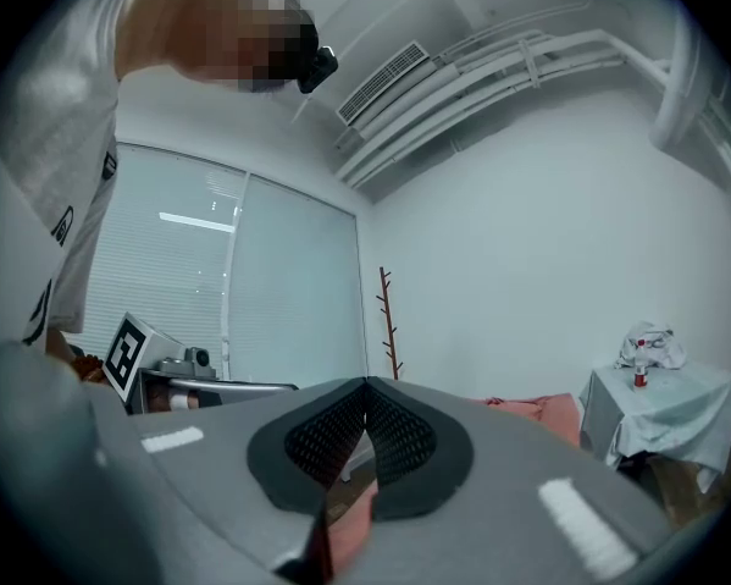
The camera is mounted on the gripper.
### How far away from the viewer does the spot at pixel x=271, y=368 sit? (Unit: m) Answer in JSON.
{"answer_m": 1.06}

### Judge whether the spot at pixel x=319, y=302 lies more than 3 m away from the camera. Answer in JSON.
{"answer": false}

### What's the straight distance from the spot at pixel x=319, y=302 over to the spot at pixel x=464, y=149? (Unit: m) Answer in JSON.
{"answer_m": 1.86}

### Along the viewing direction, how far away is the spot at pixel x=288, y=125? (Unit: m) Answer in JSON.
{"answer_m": 1.45}

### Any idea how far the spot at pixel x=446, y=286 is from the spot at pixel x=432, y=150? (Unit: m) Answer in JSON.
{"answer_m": 1.41}

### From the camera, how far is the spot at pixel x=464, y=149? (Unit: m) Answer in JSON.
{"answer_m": 1.30}

